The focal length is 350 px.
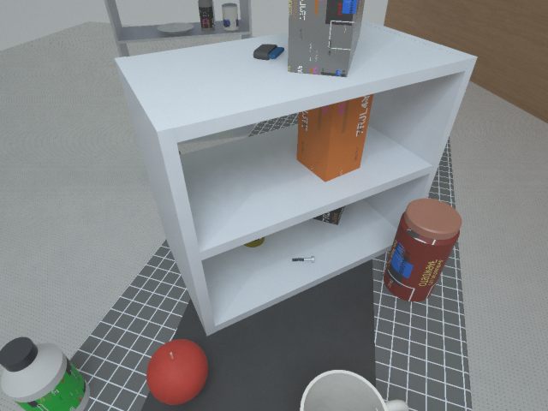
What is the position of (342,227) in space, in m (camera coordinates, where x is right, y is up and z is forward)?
(0.126, -0.040, 0.640)

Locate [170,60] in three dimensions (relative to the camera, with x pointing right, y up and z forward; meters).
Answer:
(-0.124, 0.174, 0.421)

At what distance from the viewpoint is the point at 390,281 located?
1.756ft

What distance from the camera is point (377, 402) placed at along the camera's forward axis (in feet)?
1.077

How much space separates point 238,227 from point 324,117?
173 mm

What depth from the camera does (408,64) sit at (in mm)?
407

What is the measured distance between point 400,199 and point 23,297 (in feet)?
5.489

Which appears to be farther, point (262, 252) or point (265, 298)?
point (262, 252)

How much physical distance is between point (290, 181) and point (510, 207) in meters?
2.001

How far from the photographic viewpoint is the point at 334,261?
578mm

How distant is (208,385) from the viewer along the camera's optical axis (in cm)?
44.2

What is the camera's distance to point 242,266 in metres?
0.571

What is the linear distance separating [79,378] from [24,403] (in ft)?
0.194

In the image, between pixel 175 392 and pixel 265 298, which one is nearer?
pixel 175 392

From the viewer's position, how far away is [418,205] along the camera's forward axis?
47.8cm

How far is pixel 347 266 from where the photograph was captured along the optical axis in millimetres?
574

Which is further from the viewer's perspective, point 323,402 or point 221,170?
point 221,170

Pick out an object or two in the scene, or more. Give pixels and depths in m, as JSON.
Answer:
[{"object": "plug", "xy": [268, 51], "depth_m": 0.414}, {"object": "bottle", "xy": [41, 378], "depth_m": 0.358}, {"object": "box", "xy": [333, 137], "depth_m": 0.446}, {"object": "jar", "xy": [421, 248], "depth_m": 0.460}]
